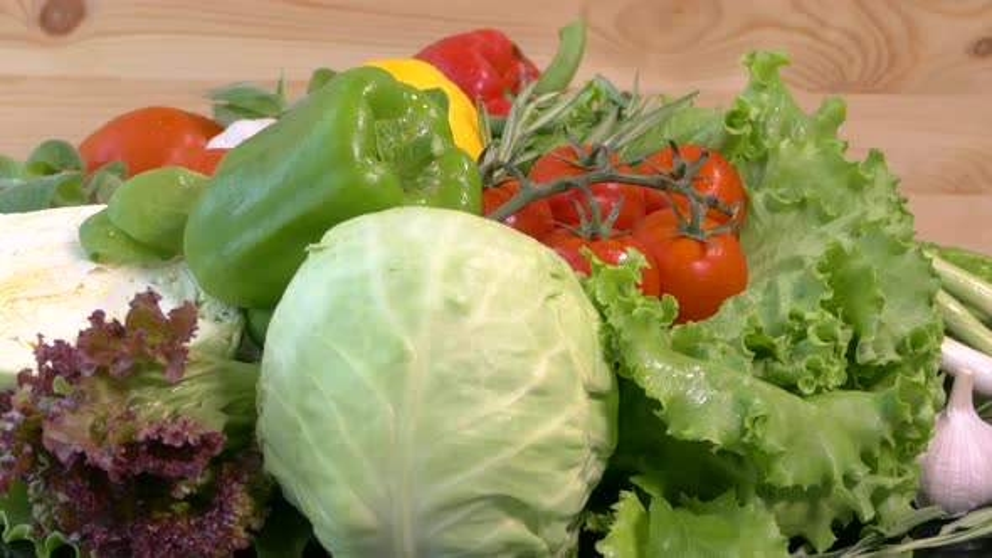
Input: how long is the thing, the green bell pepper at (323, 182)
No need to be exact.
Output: 4 inches
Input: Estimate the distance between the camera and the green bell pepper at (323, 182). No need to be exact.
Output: 22 inches
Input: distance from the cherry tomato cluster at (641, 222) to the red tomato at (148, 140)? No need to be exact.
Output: 9 inches
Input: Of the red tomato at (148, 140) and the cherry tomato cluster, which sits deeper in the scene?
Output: the red tomato
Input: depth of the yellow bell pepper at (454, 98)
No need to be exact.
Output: 28 inches
